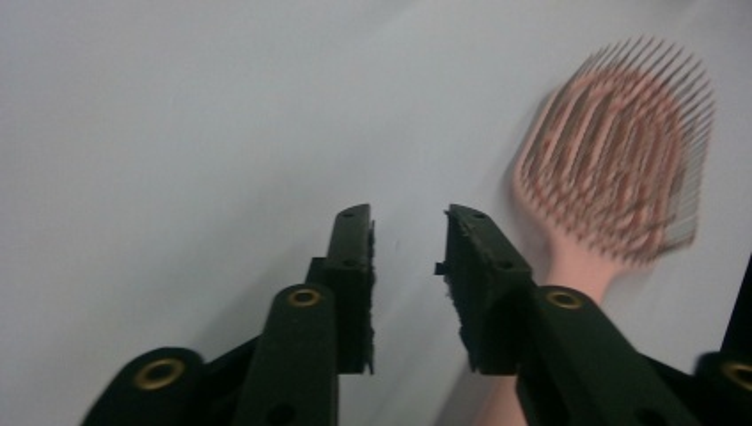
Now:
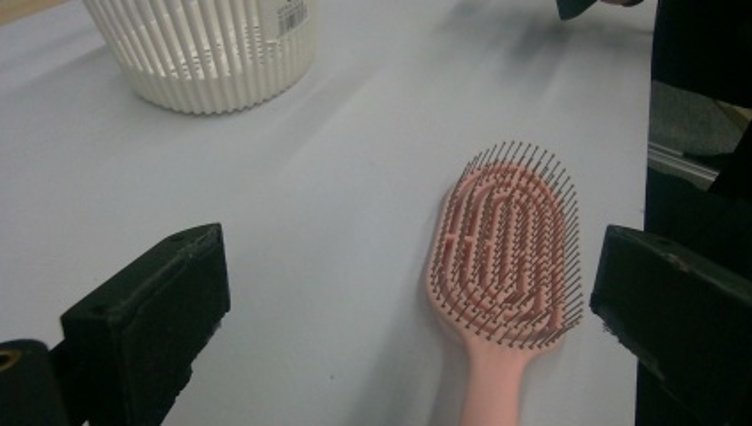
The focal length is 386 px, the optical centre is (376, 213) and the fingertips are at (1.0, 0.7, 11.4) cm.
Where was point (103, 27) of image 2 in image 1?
out of view
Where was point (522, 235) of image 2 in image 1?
[633, 150]
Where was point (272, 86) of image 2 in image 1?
out of view
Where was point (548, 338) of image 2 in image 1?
[643, 258]
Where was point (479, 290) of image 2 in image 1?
[573, 194]
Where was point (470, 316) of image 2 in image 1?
[560, 217]
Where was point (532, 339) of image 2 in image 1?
[625, 255]
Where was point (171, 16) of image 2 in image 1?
out of view
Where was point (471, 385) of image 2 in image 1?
[550, 281]
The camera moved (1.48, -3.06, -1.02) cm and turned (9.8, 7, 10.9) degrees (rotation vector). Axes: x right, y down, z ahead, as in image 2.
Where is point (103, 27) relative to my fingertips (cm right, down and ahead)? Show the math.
Same point in image 1: out of view, so can't triangulate
Estimated depth ~ 22.7 cm
Right of the camera ~ -16.2 cm
Down from the camera ~ -11.0 cm
From the fingertips = (right, down, depth) - fingertips = (-16.2, -11.0, 22.7) - (1.0, 0.7, 11.4) = (-17.2, -11.7, 11.3) cm
Would the fingertips close on that exact spot? no
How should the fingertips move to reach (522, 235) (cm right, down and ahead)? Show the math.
Same point in image 1: (633, 150)
Lens distortion: small
Without the rotation = (633, 150) rotated by (-9.8, -7, -10.9) degrees = (557, 179)
Disparity in y = 179 - 235 = -56 px
Pixels from centre = 179 - 213 = -34 px
Depth = (focal length * move down - pixels from centre * move ahead) / disparity = (386 * (-3.06) - (-34) * (-1.02)) / (-56) = (-1181.16 - 34.68) / (-56) = -1215.84 / (-56) = 21.7 cm
Right of the camera = (x - centre x) * depth / focal length = (522 - 376) * 21.7 / 386 = 8.2 cm
Down from the camera = (y - centre y) * depth / focal length = (235 - 213) * 21.7 / 386 = 1.2 cm
From the fingertips = (right, down, depth) - fingertips = (8.2, 1.2, 21.7) - (1.0, 0.7, 11.4) = (7.2, 0.5, 10.3) cm
Would the fingertips close on that exact spot? no
